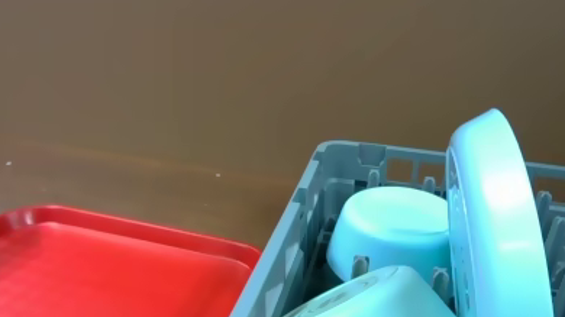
(1) distance from camera to the spot at pixel (209,58)?
A: 11.9 in
B: 25.0 in
Solution: B
(2) Give me the direct distance from the plate seen at (500,277) to the spot at pixel (209,58).
A: 10.5 in
B: 86.0 in
C: 21.2 in
D: 42.7 in
Solution: C
(3) hey which is further back, the spot at pixel (228,223) or the plate seen at (500,277)
A: the spot at pixel (228,223)
B: the plate seen at (500,277)
Solution: A
(4) farther from camera: the spot at pixel (512,226) or the spot at pixel (132,284)?
A: the spot at pixel (132,284)
B: the spot at pixel (512,226)
Solution: A
(5) Distance from the spot at pixel (228,223) to the spot at pixel (132,284)?
A: 5.6 in
B: 2.4 in
C: 3.6 in
Solution: A
